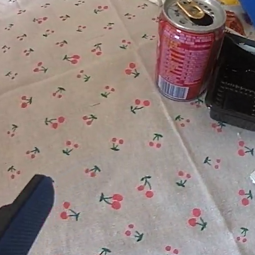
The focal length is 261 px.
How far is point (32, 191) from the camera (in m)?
0.089
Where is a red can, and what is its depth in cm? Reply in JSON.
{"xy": [189, 46], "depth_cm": 18.1}
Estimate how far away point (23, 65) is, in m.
0.249
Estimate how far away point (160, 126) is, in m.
0.223
